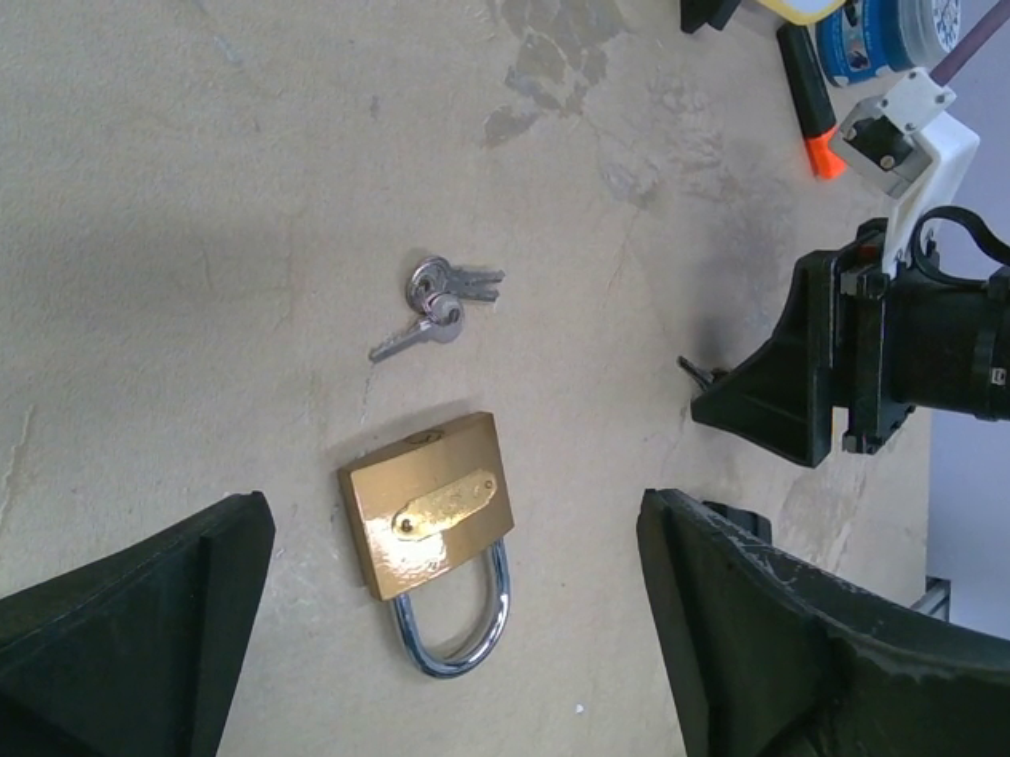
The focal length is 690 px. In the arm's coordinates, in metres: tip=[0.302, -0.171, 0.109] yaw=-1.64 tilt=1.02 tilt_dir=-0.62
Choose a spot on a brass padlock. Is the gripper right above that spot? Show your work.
Brass padlock: at (424, 487)
Going straight down, the gripper lands at: (264, 461)
Gap right in the picture ≈ 0.054 m
Gap up in the picture ≈ -0.011 m
Picture right, in the arm's axes = (cos(yaw), sin(yaw)) = (cos(-1.64), sin(-1.64)) = (-0.069, -0.998)
Picture up, in the arm's axes = (-sin(yaw), cos(yaw)) = (0.998, -0.069)
Move = gap right × picture right + gap up × picture up = 0.054 × (-0.069, -0.998) + (-0.011) × (0.998, -0.069) = (-0.015, -0.053) m
Goal = tip + move = (0.302, -0.171) + (-0.015, -0.053) = (0.287, -0.224) m
Length of the move = √((-0.015)² + (-0.053)²) = 0.055 m
Lined up (within 0.02 m)? 0.055 ≥ 0.02, so no
